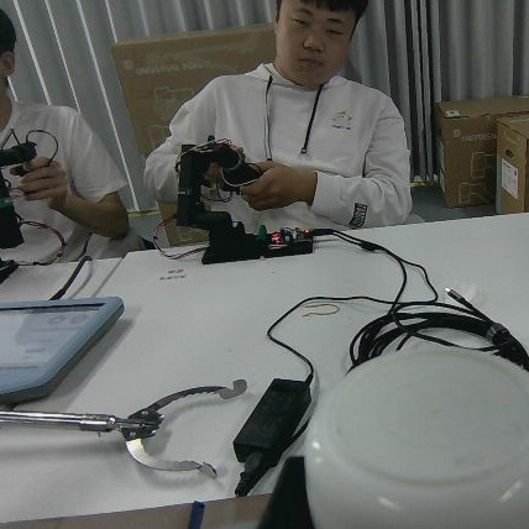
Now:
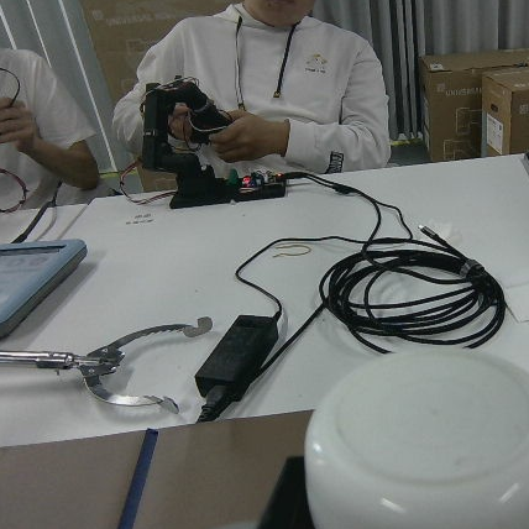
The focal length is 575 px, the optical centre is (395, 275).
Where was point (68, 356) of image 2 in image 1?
[110, 419]
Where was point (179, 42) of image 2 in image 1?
[212, 100]
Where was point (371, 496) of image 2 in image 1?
moved
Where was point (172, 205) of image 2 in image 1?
[204, 261]
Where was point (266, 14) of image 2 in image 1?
[296, 74]
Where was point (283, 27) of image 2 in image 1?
[312, 87]
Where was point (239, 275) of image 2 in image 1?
[270, 334]
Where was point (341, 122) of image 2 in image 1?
[365, 176]
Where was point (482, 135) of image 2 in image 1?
[497, 179]
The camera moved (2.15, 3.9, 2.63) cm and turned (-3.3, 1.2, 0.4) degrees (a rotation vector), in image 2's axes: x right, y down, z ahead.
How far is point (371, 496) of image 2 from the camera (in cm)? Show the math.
Match in image 1: it moved, so can't triangulate
Estimated depth ≈ 10.7 cm
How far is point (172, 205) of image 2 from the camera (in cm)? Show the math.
Match in image 1: (204, 261)
Lens distortion: small
Corrected for the turn = (204, 261) rotated by (3.3, -1.2, -0.4) degrees = (190, 229)
Shift in y = 229 - 205 = 24 px
Pixels from centre = 229 - 275 = -46 px
Depth = (focal length * move down - pixels from centre * move ahead) / shift = (575 * 3.9 - (-46) * 2.63) / 24 = (2242.5 - (-120.98)) / 24 = 2363.48 / 24 = 98.5 cm
